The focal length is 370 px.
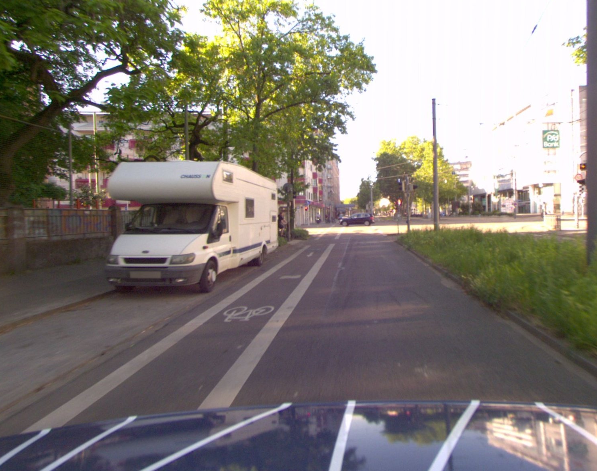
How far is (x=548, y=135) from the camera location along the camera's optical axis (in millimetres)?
67122

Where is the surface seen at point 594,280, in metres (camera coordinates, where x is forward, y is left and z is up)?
(4.62, -4.19, -0.64)

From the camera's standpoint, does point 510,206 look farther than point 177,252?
Yes

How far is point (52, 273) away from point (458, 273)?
11.0 m

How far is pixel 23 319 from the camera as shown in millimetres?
6829

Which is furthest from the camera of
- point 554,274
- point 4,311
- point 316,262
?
point 316,262

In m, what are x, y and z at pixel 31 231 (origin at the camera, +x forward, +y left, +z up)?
(11.17, 7.09, 0.15)

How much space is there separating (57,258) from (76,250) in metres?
0.74

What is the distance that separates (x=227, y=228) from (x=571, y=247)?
730 centimetres

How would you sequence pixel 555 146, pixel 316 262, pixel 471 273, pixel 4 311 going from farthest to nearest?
pixel 555 146 > pixel 316 262 > pixel 4 311 > pixel 471 273

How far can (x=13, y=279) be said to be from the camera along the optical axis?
34.4 ft

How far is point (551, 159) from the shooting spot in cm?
6736

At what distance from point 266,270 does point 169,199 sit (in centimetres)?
459

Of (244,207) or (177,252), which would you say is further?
(244,207)

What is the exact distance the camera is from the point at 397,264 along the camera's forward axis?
446 inches

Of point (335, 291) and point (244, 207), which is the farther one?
point (244, 207)

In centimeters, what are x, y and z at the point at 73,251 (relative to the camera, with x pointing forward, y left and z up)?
(1246, 673, -45)

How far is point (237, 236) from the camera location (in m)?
9.40

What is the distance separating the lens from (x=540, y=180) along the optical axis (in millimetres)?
68749

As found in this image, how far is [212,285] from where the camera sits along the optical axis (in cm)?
810

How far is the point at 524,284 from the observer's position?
221 inches

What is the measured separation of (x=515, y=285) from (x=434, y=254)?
5575 mm

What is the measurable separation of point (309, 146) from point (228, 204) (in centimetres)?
2017
